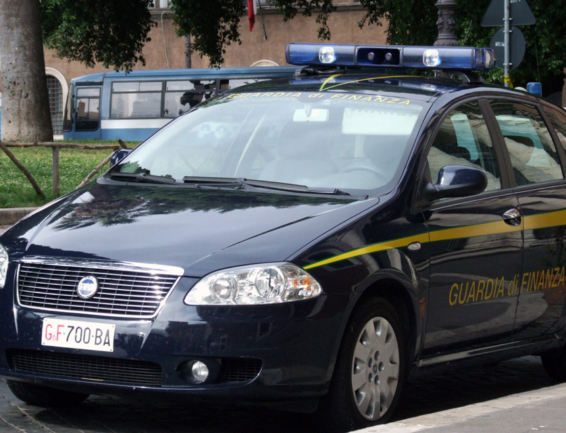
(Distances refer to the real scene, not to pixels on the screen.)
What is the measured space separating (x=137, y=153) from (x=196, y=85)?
31.2m

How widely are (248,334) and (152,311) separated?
0.40 m

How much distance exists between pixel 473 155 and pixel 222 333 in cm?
205

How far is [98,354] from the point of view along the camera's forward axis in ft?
15.6

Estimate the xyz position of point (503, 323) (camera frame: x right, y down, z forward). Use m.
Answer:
(1.15, 0.56, 6.03)

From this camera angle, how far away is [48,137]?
77.3 ft

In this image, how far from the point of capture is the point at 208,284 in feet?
15.3

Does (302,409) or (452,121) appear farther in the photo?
(452,121)

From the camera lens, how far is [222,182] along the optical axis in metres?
5.70

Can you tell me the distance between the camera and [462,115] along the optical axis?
6085mm

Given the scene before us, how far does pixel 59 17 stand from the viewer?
1324 inches

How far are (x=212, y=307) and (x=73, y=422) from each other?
1.16 metres

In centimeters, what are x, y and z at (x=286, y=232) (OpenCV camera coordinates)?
(2, 7, 486)

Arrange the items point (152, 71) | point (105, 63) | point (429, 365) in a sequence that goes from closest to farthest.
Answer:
point (429, 365) → point (105, 63) → point (152, 71)

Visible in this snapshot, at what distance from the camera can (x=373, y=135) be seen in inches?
227

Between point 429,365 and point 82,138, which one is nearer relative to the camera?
point 429,365

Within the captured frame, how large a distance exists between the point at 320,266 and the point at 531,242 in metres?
1.82

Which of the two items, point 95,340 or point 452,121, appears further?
point 452,121

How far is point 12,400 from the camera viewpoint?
5.83 metres

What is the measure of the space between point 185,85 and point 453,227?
32123 mm

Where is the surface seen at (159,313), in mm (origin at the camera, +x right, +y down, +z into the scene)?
(-497, 392, 4657)

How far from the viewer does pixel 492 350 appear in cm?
599

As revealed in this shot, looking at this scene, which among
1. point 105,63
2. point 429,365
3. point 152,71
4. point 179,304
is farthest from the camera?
point 152,71
